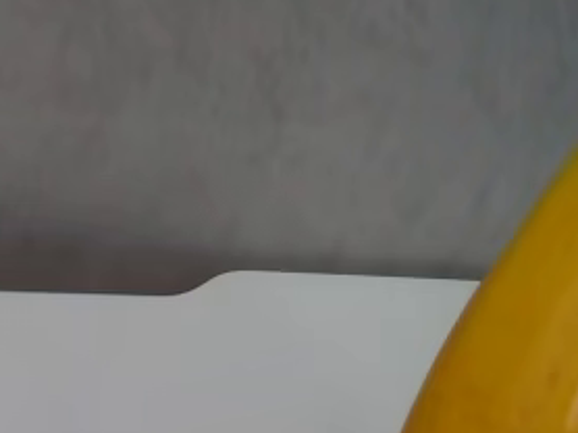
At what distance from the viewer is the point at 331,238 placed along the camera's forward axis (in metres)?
0.690

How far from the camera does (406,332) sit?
2.168ft

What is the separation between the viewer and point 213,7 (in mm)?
566

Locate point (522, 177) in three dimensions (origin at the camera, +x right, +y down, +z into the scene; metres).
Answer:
(0.132, -0.022, 0.735)

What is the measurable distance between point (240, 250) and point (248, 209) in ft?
0.087

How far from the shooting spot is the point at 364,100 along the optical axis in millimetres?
642

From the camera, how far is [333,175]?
26.09 inches

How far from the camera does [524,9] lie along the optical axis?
0.655m

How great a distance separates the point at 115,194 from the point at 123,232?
0.024 meters

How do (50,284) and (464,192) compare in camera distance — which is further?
(464,192)

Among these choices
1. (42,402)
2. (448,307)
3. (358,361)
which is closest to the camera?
(42,402)

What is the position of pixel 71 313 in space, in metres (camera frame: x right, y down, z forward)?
(-0.095, 0.043, 0.551)

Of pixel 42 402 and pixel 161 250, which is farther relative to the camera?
pixel 161 250

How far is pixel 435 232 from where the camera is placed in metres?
0.727

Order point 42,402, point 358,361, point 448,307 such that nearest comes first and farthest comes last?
point 42,402 → point 358,361 → point 448,307

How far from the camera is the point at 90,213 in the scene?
601 mm

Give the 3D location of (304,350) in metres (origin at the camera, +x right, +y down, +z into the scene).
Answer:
(0.007, 0.063, 0.605)

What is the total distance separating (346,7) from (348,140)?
0.260 ft

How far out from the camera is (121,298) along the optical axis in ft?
1.895

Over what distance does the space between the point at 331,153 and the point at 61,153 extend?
0.149 metres

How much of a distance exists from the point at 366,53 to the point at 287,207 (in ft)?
0.303

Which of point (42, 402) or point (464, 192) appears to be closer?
point (42, 402)

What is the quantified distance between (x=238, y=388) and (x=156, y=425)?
2.20 inches
